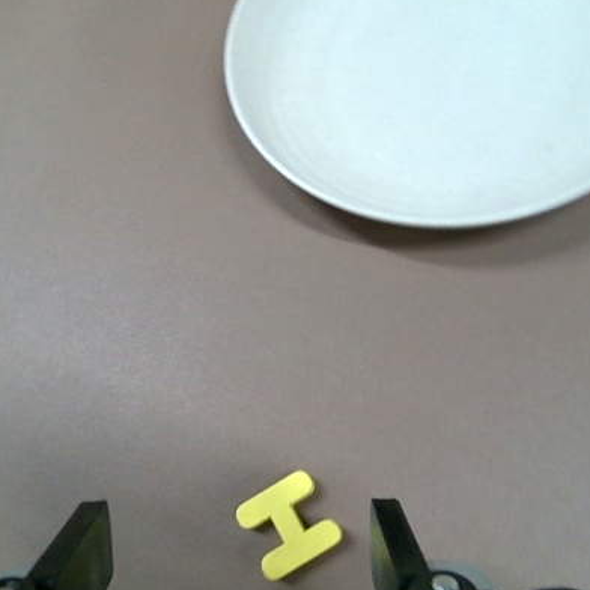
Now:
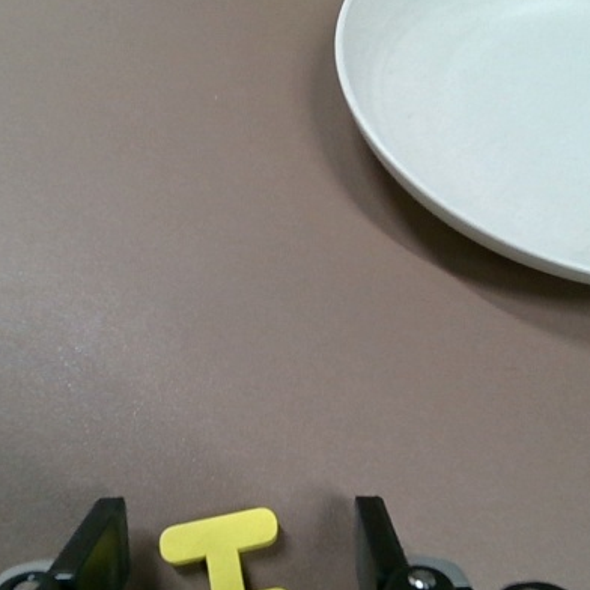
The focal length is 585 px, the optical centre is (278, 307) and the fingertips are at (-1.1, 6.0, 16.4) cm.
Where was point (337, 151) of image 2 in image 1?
[262, 175]
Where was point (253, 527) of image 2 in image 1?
[295, 486]
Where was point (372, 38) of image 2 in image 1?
[260, 68]
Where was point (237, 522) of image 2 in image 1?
[283, 487]
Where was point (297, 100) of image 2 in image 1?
[218, 141]
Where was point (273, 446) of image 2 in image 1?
[292, 427]
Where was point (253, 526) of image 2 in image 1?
[295, 485]
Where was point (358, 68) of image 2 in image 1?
[256, 101]
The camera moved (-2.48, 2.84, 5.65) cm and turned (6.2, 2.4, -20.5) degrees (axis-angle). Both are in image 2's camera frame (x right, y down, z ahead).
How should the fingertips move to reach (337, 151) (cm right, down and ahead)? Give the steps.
Same point in image 1: (262, 175)
Lens distortion: small
Corrected for the turn = (262, 175) rotated by (-6.2, -2.4, 20.5) degrees = (274, 237)
Parallax in y = 237 - 151 = 86 px
Pixels from centre = 237 - 307 = -70 px
Depth = (focal length · move down - pixels from centre · move ahead) / parallax = (585 · 2.84 - (-70) · 5.65) / 86 = (1661.4 - (-395.5)) / 86 = 2056.9 / 86 = 23.9 cm
Right of the camera = (x - centre x) · depth / focal length = (337 - 278) · 23.9 / 585 = 2.4 cm
Down from the camera = (y - centre y) · depth / focal length = (151 - 307) · 23.9 / 585 = -6.4 cm
Offset = (right, down, depth) - fingertips = (2.4, -6.4, 23.9) - (-1.1, 6.0, 16.4) = (3.5, -12.4, 7.5) cm
Between the fingers? no
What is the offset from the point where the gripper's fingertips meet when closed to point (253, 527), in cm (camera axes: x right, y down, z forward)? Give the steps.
Same point in image 1: (295, 486)
Lens distortion: small
Corrected for the turn = (295, 486) rotated by (-6.2, -2.4, 20.5) degrees = (193, 547)
Parallax in x = 193 - 253 = -60 px
Pixels from centre = 193 - 278 = -85 px
Depth = (focal length · move right - pixels from centre · move ahead) / parallax = (585 · (-2.48) - (-85) · 5.65) / (-60) = (-1450.8 - (-480.25)) / (-60) = -970.55 / (-60) = 16.2 cm
Right of the camera = (x - centre x) · depth / focal length = (253 - 278) · 16.2 / 585 = -0.7 cm
Down from the camera = (y - centre y) · depth / focal length = (527 - 307) · 16.2 / 585 = 6.1 cm
Offset = (right, down, depth) - fingertips = (-0.7, 6.1, 16.2) - (-1.1, 6.0, 16.4) = (0.4, 0.1, -0.2) cm
Between the fingers? yes
